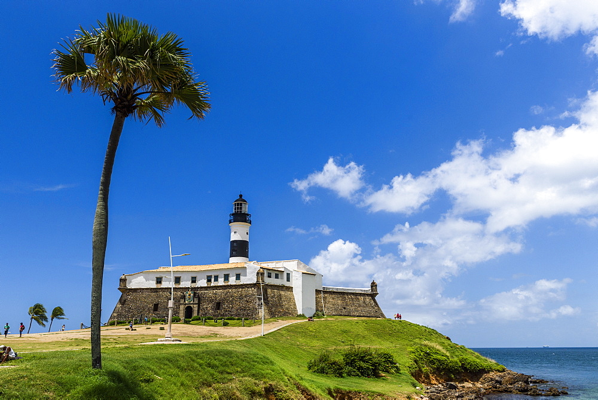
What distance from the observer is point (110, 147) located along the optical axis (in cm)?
1450

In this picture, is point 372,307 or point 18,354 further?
point 372,307

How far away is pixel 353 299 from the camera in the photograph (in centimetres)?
6109

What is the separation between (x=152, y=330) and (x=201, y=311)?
11541mm

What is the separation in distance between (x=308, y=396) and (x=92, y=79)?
18.3 m

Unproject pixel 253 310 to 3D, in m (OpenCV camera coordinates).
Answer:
(-5.35, 12.87, 50.88)

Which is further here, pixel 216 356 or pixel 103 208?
pixel 216 356

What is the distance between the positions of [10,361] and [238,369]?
10.3 m

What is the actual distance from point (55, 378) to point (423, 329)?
46657 mm

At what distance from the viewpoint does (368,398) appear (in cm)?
2519

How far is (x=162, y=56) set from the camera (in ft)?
46.7

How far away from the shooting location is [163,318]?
2101 inches

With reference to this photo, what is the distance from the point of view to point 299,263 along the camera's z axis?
5866 cm

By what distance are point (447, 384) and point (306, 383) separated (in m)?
18.6

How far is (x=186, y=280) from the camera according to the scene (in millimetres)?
56219

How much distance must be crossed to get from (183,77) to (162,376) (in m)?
11.6

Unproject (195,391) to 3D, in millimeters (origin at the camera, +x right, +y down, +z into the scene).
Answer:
(-4283, 7900, 17953)

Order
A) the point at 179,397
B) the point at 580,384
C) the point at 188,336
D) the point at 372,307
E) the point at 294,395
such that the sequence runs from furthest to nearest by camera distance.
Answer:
the point at 372,307
the point at 580,384
the point at 188,336
the point at 294,395
the point at 179,397

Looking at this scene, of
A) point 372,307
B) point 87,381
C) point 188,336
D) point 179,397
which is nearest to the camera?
point 87,381

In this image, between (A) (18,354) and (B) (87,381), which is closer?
(B) (87,381)

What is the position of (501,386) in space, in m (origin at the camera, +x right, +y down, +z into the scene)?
(18.72, 17.25, 40.22)

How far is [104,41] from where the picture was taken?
13.7 meters

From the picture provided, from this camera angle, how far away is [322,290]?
59375 mm
